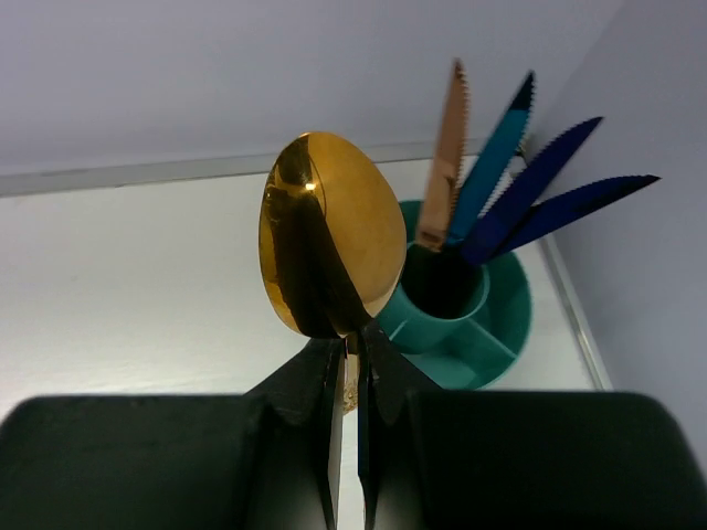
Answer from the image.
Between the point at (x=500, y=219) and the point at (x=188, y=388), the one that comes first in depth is the point at (x=500, y=219).
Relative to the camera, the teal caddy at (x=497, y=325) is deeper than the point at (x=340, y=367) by 22.7 centimetres.
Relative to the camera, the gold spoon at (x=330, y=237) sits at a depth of 8.6 centimetres.
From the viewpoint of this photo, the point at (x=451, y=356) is 33.6 centimetres away.
